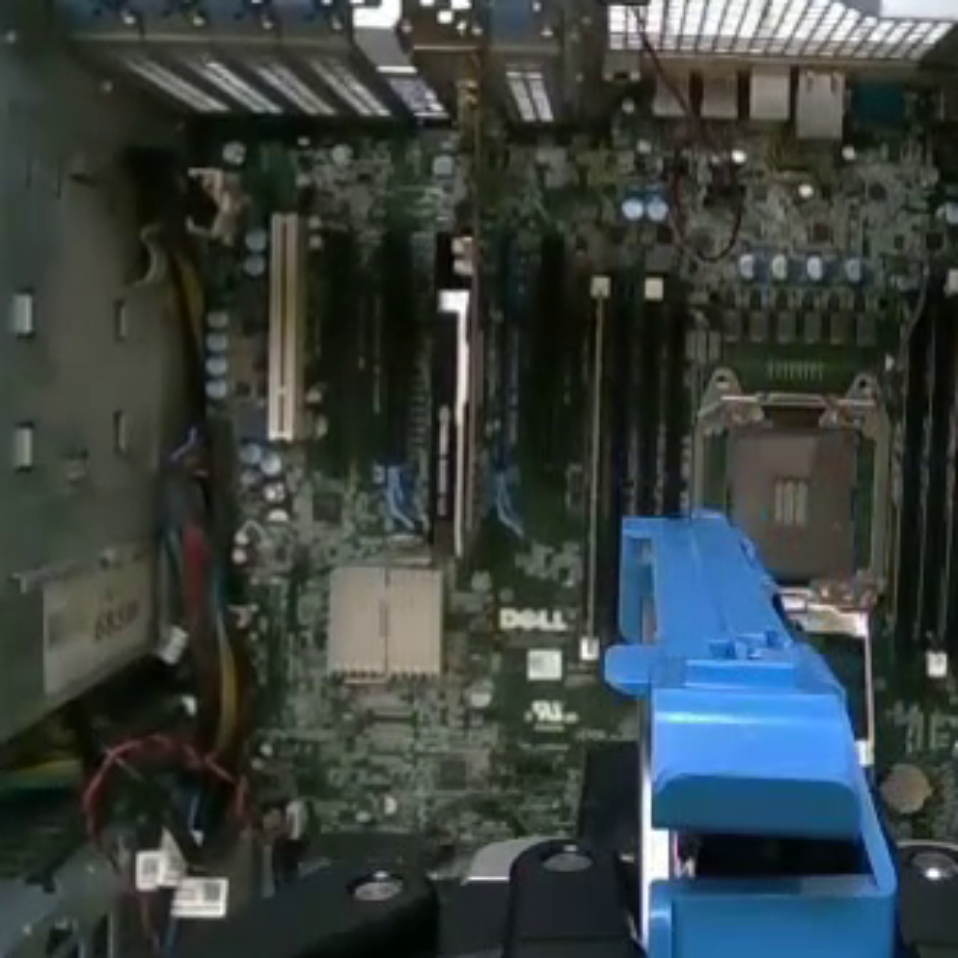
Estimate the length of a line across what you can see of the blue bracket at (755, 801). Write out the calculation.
Physical size ≈ 2.1 cm
Opposite edges: (653, 816), (865, 785)
Apparent size = sqrt((865 - 653)^2 + (816 - 785)^2) = 214 px
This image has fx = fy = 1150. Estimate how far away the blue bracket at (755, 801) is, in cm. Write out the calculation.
Depth = focal length * physical size / apparent size = 1150 * 2.1 / 214 = 11.3 cm
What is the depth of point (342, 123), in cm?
44.7
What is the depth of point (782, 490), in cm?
45.5
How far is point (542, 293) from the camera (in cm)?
44.9
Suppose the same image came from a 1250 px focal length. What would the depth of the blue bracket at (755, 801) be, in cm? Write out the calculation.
Depth = focal length * physical size / apparent size = 1250 * 2.1 / 214 = 12.3 cm
